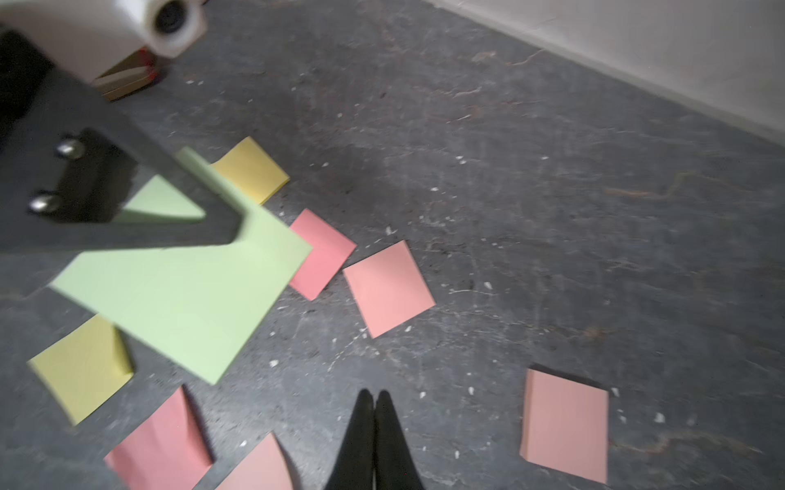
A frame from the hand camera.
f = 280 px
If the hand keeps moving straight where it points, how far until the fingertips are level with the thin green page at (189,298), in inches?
around 1.6 in
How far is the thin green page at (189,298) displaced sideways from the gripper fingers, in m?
0.088 m left
